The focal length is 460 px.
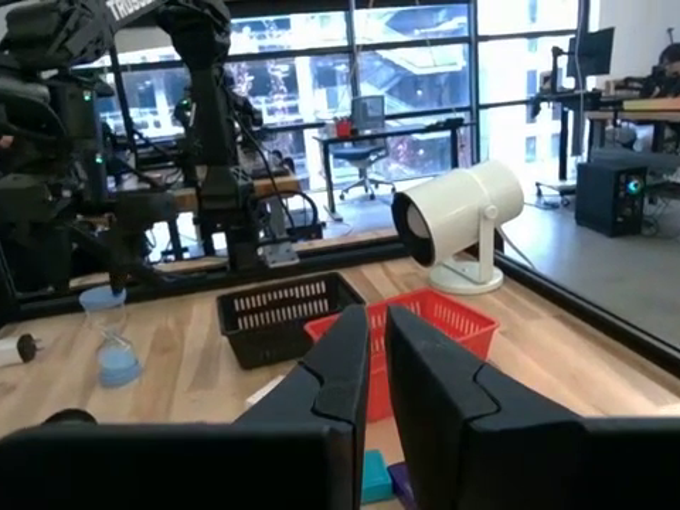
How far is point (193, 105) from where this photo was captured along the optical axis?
65.2 cm

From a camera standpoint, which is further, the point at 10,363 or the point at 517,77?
the point at 517,77

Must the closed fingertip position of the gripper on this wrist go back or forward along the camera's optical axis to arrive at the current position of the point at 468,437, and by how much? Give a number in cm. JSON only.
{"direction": "back", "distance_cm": 5.1}

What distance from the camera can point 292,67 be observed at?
421.1cm

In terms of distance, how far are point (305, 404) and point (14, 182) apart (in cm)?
43.2

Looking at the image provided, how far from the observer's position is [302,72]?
13.907 ft

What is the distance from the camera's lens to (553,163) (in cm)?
438.2

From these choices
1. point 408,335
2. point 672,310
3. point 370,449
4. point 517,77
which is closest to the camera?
point 408,335

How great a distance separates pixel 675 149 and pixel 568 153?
3.344 ft

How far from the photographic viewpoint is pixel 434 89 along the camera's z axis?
4.486m

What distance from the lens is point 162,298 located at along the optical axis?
715 mm

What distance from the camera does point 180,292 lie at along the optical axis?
0.717m

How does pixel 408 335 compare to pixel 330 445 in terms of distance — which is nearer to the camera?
pixel 330 445

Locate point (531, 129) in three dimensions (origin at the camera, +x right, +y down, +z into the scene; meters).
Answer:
(1.914, -1.251, 4.586)

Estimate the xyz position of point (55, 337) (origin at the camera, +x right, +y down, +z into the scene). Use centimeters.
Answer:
(-37.9, 11.1, 61.4)

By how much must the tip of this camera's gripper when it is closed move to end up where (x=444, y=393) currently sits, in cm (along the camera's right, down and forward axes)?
(0.4, 0.2, -4.3)

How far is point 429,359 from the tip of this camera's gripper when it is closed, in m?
0.033

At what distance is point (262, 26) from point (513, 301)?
13.613 ft

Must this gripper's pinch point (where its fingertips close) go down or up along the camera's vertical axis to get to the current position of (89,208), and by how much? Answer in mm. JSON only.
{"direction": "up", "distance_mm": 61}

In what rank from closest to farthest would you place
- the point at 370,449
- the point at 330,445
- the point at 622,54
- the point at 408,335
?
the point at 330,445
the point at 408,335
the point at 370,449
the point at 622,54

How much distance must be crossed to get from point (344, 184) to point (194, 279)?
12.097 feet

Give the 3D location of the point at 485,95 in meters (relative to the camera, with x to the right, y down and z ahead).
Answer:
(1.449, -1.592, 4.592)

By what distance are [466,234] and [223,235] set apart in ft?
1.208

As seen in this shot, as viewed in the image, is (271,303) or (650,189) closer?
(271,303)

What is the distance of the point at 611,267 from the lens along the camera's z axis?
2639 millimetres

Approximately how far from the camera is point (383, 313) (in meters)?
0.489

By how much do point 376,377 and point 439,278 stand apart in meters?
0.301
